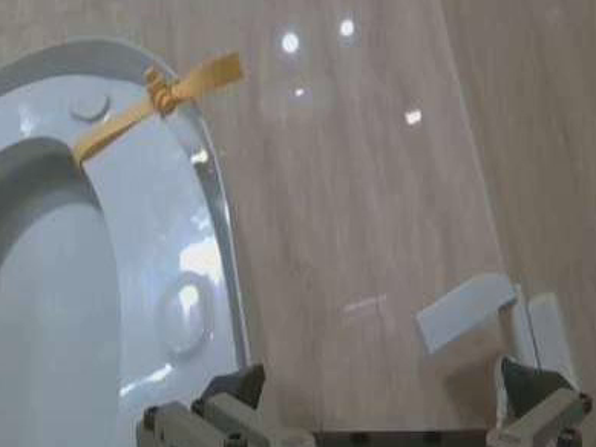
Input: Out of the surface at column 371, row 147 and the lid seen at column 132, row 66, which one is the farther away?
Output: surface at column 371, row 147
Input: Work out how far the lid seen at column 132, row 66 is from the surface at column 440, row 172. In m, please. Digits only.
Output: 0.413
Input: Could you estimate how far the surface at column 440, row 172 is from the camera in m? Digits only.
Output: 0.679
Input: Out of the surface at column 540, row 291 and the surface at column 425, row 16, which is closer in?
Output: surface at column 540, row 291
